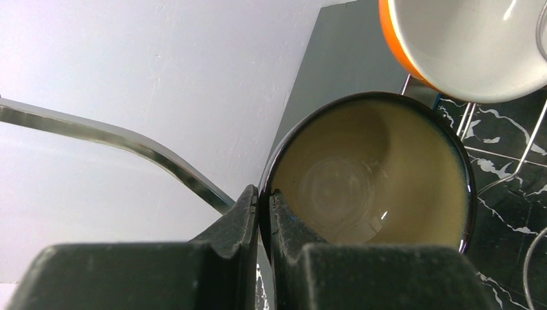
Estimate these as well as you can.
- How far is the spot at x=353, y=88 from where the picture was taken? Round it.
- 13 inches
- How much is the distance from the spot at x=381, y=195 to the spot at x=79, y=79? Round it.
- 21 inches
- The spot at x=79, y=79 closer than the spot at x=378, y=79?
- no
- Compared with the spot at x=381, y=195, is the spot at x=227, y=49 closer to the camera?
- no
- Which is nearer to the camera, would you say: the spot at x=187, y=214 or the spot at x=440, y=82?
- the spot at x=440, y=82
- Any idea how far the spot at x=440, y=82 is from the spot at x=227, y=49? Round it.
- 17 inches
